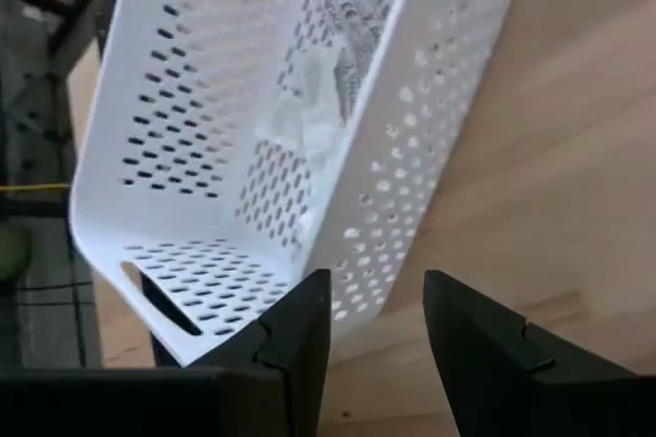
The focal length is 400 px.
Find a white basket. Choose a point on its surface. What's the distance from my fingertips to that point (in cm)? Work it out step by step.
Where the fingertips would meet: pixel (375, 290), depth: about 11.0 cm
White basket: pixel (197, 198), depth: about 23.5 cm
Forward = object depth - fingertip depth = 23.5 - 11.0 = 12.5 cm
Right of the fingertips: about -9.5 cm
Down from the fingertips: about -3.3 cm
Distance = sqrt(forward^2 + right^2 + down^2) = sqrt(12.5^2 + (-9.5)^2 + (-3.3)^2) = 16.0 cm
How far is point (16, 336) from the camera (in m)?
2.930
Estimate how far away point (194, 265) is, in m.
0.204
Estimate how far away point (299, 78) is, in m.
0.220
